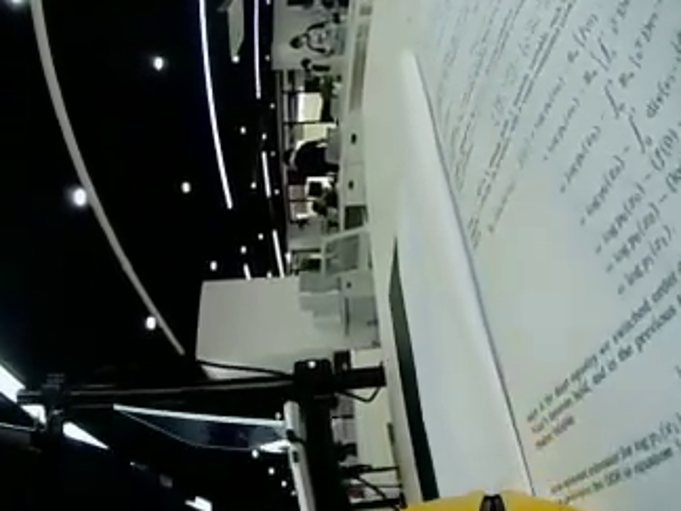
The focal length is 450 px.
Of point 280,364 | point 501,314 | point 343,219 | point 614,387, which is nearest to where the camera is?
point 614,387

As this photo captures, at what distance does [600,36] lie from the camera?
6.0 cm

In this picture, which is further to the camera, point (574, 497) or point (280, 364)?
point (280, 364)

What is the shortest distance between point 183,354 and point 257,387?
14.665 feet

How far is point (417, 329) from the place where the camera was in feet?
0.94

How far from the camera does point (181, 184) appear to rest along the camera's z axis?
4803mm

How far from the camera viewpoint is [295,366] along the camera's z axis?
2.251ft

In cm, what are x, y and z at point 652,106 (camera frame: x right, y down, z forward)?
(4.1, -2.3, 4.8)

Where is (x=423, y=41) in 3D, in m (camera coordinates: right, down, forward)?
(0.037, -0.117, 0.220)

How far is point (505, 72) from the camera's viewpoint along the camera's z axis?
0.10 metres

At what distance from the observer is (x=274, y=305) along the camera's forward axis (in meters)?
4.77

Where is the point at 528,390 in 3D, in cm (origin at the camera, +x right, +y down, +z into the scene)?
(4.6, 3.4, 9.9)

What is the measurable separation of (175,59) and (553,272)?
5186 millimetres

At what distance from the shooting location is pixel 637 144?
0.173ft

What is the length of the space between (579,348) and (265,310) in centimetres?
480.5

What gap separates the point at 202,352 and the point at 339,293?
74.28 inches

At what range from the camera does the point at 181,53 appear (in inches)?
175.05

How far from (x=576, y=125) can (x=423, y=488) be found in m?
0.34

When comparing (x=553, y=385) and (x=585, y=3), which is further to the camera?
(x=553, y=385)

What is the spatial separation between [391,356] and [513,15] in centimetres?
43.6

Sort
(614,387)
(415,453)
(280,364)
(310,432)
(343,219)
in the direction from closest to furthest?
1. (614,387)
2. (415,453)
3. (310,432)
4. (343,219)
5. (280,364)

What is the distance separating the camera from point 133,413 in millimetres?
534
